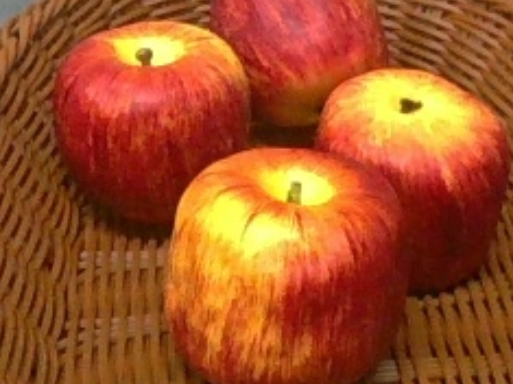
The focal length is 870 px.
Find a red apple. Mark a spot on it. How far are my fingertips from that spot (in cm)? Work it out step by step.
Where the fingertips would meet: pixel (294, 261), depth ~ 10.2 cm
Red apple: pixel (153, 103), depth ~ 29.1 cm
Ahead = object depth - fingertip depth = 29.1 - 10.2 = 18.9 cm
Right of the fingertips ~ -3.0 cm
Down from the fingertips ~ -1.3 cm
Straight-line distance = sqrt(ahead**2 + right**2 + down**2) = sqrt(18.9**2 + (-3.0)**2 + (-1.3)**2) = 19.2 cm
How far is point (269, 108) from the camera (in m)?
0.347
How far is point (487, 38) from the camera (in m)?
0.378
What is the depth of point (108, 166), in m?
0.298
